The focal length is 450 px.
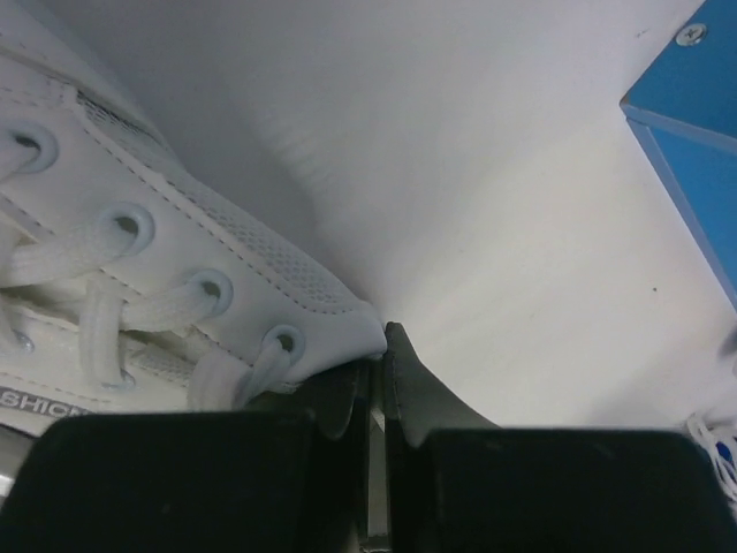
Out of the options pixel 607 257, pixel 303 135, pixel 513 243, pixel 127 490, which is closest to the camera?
pixel 127 490

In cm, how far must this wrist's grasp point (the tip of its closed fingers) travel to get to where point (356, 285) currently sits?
5.1

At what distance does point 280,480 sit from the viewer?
34mm

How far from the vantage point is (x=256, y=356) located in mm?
101

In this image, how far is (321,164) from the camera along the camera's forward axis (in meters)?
0.159

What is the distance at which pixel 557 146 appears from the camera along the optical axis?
20.2 centimetres

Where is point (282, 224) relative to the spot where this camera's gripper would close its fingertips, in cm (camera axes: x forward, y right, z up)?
(1.7, -3.5, 3.9)

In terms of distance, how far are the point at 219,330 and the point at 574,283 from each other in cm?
22.8

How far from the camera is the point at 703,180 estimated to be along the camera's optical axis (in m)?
0.246

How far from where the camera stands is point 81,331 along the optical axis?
10.0cm

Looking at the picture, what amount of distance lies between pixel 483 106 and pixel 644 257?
0.594 feet

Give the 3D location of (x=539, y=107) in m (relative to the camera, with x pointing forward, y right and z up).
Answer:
(0.185, 0.068, 0.070)

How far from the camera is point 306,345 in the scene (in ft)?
0.334

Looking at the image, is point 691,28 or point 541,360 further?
point 541,360

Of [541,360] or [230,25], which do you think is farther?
[541,360]

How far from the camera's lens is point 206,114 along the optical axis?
0.442 ft

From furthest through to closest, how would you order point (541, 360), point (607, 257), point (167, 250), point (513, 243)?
point (541, 360) > point (607, 257) > point (513, 243) > point (167, 250)

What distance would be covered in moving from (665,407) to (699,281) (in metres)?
0.199

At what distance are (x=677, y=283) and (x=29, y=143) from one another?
0.376 metres

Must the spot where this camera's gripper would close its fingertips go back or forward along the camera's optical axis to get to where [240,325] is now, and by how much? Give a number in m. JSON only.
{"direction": "back", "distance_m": 0.049}

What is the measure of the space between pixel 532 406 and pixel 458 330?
0.135 meters

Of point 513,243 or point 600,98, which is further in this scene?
point 513,243

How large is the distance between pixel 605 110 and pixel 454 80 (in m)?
0.085

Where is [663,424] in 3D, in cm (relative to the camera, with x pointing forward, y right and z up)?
(50.7, 33.0, -16.8)

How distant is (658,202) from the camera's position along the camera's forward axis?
0.258 metres

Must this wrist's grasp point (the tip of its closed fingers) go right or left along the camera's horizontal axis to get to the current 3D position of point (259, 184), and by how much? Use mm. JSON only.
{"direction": "left", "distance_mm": 40}

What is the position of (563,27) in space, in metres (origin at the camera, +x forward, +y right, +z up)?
(0.169, 0.072, 0.095)
